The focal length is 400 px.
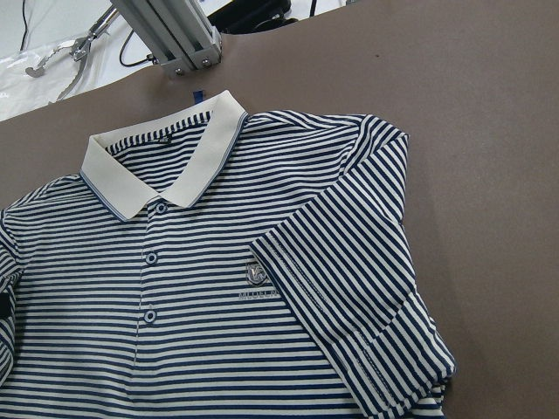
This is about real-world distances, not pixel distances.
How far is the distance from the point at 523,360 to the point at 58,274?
39.6cm

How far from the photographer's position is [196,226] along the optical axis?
364 millimetres

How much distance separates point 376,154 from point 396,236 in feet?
0.243

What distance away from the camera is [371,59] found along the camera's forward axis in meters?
0.378

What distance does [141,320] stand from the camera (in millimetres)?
342

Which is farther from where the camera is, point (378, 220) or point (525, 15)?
point (525, 15)

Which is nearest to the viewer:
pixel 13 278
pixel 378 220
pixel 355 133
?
pixel 378 220

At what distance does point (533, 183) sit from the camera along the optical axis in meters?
0.289

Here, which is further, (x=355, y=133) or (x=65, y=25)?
(x=65, y=25)

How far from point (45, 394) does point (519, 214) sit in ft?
1.326

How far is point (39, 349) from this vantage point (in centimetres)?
36.3

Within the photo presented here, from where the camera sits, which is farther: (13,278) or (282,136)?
(13,278)

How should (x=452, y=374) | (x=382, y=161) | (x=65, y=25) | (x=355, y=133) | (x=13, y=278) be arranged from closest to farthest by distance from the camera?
(x=452, y=374) → (x=382, y=161) → (x=355, y=133) → (x=13, y=278) → (x=65, y=25)

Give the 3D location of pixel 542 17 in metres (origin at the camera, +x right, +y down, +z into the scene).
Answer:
(0.221, -0.161, 0.339)

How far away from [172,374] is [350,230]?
0.178 m

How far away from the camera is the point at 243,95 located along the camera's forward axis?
1.357 ft

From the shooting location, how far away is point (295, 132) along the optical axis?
1.216 feet

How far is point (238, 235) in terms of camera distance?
34.9cm

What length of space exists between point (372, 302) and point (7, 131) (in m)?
0.502

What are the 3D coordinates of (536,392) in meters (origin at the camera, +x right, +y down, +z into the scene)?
(0.154, 0.111, 0.241)

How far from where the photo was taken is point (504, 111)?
31.7 cm

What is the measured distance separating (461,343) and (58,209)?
1.305 ft

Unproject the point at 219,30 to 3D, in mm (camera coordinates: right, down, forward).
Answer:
(-80, -235, 533)
